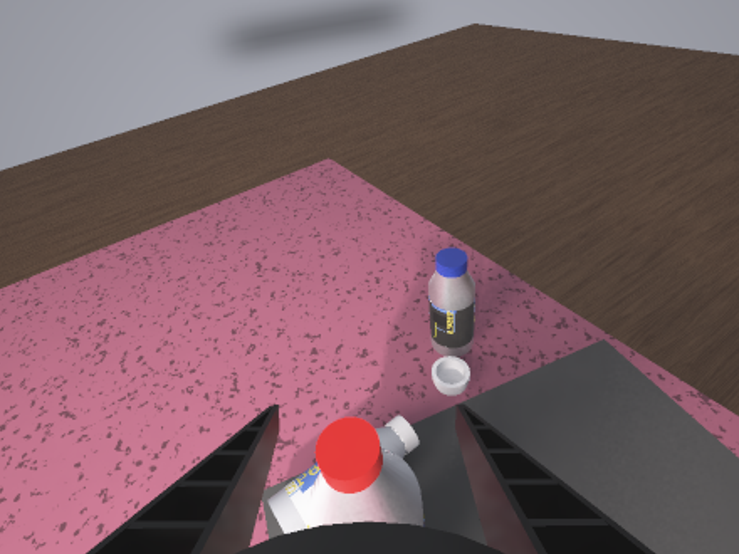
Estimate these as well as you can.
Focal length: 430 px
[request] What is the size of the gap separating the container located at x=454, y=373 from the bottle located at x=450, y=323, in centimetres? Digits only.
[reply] 1.2
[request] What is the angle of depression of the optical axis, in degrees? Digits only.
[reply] 41
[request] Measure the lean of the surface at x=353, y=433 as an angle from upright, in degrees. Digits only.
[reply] 90
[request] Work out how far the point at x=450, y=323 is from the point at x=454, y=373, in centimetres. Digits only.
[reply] 5.5
